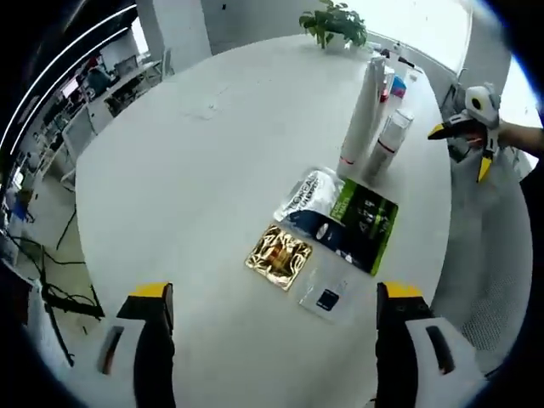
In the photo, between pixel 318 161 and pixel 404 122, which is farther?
pixel 318 161

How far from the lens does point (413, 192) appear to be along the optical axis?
0.812ft

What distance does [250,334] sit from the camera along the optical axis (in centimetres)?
16.8

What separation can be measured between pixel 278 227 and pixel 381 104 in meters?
0.219

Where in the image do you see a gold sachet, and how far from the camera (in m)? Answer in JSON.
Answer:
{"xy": [279, 255], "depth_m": 0.215}

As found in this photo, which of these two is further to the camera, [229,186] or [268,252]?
[229,186]

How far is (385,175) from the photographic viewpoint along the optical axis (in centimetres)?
26.6

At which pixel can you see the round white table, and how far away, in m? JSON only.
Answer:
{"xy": [195, 170], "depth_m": 0.288}

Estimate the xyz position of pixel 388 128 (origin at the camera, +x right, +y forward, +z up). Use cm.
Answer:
(13.6, 17.3, 9.0)

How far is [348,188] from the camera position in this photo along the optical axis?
25.3cm

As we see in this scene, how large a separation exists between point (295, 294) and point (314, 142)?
25.0 centimetres

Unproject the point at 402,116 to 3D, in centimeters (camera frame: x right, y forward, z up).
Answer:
(16.0, 16.4, 11.0)

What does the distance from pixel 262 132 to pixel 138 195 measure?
0.272 m

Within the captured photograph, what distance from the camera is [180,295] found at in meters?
0.192

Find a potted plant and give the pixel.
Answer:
[336, 21]

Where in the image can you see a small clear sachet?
(327, 297)

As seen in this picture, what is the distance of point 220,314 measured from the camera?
18.1 cm

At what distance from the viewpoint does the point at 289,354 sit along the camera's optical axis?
154 millimetres

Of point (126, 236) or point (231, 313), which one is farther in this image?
point (126, 236)

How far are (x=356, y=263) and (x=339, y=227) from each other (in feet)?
0.173

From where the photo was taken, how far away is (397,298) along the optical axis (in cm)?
7.1
